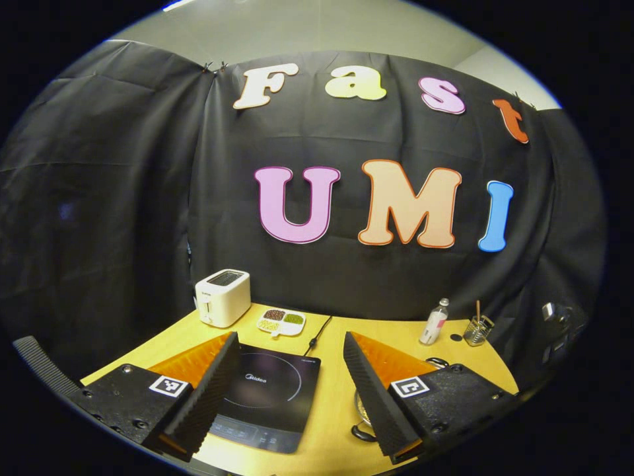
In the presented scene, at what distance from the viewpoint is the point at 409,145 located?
57.5 centimetres

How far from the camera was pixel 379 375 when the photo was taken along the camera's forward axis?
3.24 inches

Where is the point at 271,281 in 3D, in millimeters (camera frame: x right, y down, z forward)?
(-171, 186, 766)

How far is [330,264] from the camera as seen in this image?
707mm

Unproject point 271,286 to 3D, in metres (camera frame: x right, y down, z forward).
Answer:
(-0.172, 0.210, 0.769)

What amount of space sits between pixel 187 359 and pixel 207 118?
1007 millimetres

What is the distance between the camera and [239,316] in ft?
2.133

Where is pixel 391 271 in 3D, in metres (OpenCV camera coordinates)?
(0.254, 0.125, 0.672)

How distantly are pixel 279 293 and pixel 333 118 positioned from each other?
2.450 ft

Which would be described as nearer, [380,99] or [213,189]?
[380,99]

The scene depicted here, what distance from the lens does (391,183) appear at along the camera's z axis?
59.4 centimetres

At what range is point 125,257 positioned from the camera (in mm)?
522

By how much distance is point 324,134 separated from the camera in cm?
62.7

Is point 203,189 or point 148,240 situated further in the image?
point 203,189

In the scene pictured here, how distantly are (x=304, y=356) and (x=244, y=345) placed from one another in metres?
0.162

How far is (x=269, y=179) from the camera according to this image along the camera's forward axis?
701 millimetres

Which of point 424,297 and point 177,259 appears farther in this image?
point 177,259

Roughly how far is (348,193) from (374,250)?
222 millimetres

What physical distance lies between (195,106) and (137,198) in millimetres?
544

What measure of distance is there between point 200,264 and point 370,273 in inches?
27.06

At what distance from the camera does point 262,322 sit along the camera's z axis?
2.083 ft
